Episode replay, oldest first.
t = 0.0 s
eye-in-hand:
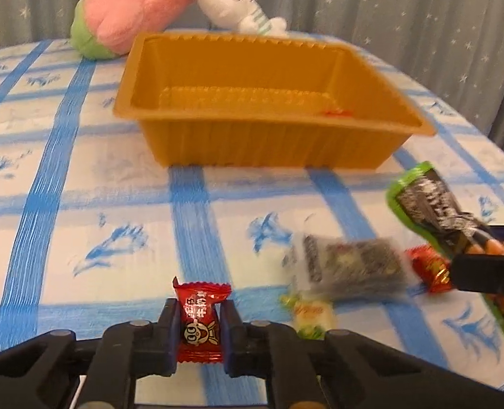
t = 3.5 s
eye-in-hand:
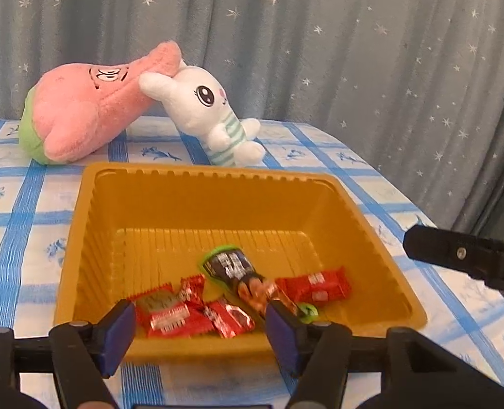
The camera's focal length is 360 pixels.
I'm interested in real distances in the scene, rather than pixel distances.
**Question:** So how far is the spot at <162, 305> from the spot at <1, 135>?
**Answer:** Best guess: 45.7 centimetres.

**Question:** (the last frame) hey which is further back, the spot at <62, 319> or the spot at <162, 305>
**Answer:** The spot at <162, 305> is further away.

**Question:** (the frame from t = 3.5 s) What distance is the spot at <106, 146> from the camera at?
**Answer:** Approximately 51.1 centimetres.

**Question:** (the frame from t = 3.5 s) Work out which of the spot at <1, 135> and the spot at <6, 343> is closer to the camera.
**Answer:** The closer one is the spot at <6, 343>.

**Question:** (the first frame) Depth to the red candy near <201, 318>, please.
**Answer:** The red candy near <201, 318> sits about 13.5 centimetres away.

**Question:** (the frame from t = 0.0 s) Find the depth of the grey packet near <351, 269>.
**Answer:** Around 20.7 centimetres.

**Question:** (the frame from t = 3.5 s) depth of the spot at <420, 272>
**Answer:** Its depth is about 40.8 centimetres.

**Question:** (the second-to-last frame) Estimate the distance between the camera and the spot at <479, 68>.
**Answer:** 96.6 centimetres or so.

